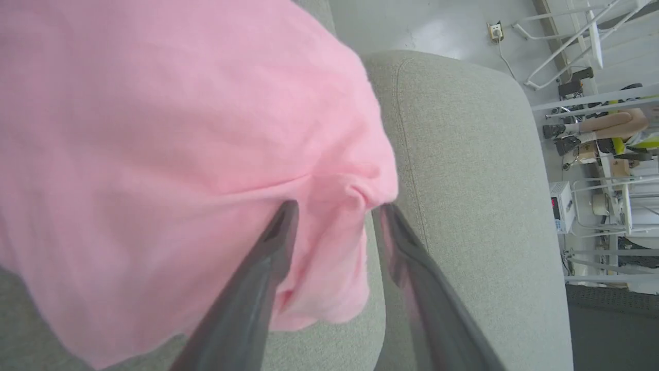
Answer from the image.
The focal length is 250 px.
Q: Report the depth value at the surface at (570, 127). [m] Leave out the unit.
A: 2.275
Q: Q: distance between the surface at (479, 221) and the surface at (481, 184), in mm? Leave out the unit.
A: 50
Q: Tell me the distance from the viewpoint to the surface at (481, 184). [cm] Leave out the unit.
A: 33.1
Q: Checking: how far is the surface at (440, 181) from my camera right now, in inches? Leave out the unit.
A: 11.7
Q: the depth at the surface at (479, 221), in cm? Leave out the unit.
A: 32.1
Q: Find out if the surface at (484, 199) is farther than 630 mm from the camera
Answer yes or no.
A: No
